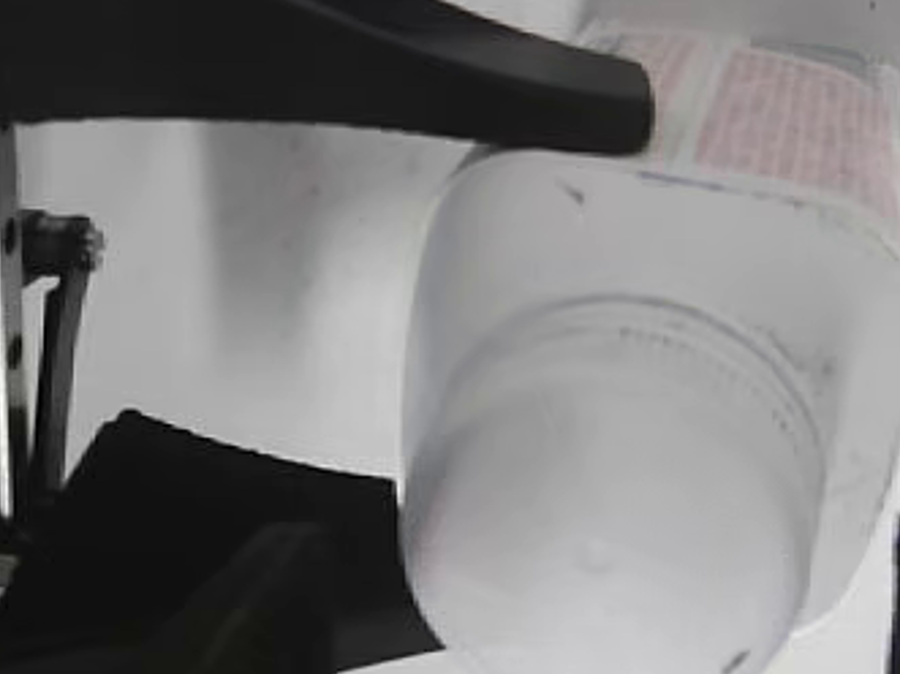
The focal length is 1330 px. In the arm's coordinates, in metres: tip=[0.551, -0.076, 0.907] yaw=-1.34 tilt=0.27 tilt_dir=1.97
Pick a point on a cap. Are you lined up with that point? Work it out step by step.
Cap: pixel (607, 558)
Where the gripper would land: (614, 618)
Offset right in the picture: about -0.001 m
Offset up in the picture: about 0.006 m
Picture right, in the arm's axes = (cos(yaw), sin(yaw)) = (cos(-1.34), sin(-1.34)) = (0.229, -0.973)
Picture up, in the arm's axes = (-sin(yaw), cos(yaw)) = (0.973, 0.229)
Move = offset right * picture right + offset up * picture up = -0.001 * (0.229, -0.973) + 0.006 * (0.973, 0.229) = (0.006, 0.002) m
Goal = tip + move = (0.551, -0.076) + (0.006, 0.002) = (0.557, -0.074) m
Length of the move = sqrt(0.006^2 + 0.002^2) = 0.006 m
Lined up (within 0.02 m)? 0.006 < 0.02, so yes
